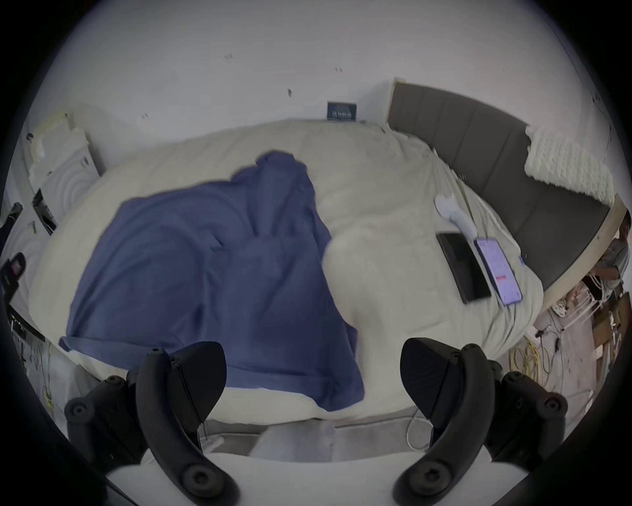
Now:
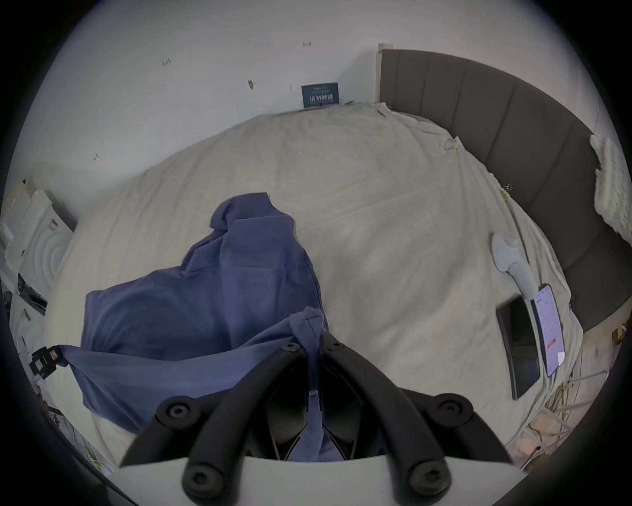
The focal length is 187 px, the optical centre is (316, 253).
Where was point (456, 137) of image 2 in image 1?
[433, 149]
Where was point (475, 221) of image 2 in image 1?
[426, 188]
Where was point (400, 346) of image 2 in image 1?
[357, 225]
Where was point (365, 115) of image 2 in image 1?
[371, 130]
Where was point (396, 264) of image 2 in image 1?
[362, 193]
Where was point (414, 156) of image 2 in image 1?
[394, 154]
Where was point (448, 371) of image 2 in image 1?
[392, 250]
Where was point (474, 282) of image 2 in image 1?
[417, 213]
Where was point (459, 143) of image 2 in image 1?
[434, 153]
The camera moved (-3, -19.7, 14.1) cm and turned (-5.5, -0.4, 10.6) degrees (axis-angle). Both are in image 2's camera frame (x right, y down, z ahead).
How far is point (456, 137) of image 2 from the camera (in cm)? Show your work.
In image 1: (433, 149)
Lens distortion: too large to triangulate
Estimated depth: about 36.3 cm
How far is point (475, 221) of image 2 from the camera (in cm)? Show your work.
In image 1: (426, 188)
Lens distortion: too large to triangulate
Estimated depth: about 24.5 cm
